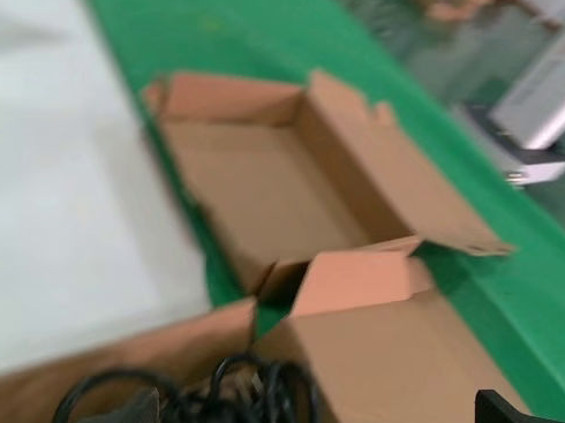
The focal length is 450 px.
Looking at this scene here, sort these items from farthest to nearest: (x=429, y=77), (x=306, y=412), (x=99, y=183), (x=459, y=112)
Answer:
(x=429, y=77)
(x=459, y=112)
(x=99, y=183)
(x=306, y=412)

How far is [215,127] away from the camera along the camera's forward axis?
515 mm

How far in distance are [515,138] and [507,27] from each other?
12.719 ft

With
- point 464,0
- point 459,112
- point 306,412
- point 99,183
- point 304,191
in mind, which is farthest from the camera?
point 464,0

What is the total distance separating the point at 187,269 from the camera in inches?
14.79

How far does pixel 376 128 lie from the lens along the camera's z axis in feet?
2.210

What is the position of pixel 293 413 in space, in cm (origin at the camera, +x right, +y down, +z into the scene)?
(0.7, 12.4, 27.5)

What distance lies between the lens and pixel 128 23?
1.965 feet

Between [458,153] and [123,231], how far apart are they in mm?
562

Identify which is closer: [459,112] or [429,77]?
[459,112]

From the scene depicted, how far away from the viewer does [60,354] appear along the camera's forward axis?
0.294 meters

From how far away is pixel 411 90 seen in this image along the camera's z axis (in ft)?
2.759

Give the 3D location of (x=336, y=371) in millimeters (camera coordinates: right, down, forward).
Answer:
(38, 113, 318)

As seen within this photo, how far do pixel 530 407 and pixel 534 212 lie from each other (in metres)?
0.358

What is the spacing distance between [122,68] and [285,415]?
0.431 m

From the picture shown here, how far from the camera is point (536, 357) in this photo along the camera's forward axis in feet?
1.455

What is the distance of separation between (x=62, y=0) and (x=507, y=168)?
2.154m

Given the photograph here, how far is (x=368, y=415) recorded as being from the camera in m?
0.307

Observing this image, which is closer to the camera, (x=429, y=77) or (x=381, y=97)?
(x=381, y=97)

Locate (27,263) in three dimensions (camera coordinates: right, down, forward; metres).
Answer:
(-0.186, 0.038, 0.326)

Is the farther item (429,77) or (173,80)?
(429,77)

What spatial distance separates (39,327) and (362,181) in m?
0.337

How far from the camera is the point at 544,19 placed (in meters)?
5.878
